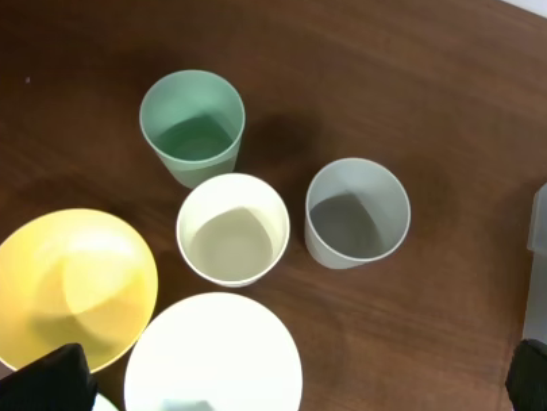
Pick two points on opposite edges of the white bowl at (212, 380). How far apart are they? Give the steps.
Physical size: about 12.0 cm
Opposite edges: (126, 372), (300, 372)
Apparent size = 300 - 126 = 174 px
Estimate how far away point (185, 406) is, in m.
0.330
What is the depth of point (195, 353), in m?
0.338
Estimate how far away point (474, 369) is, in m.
0.369
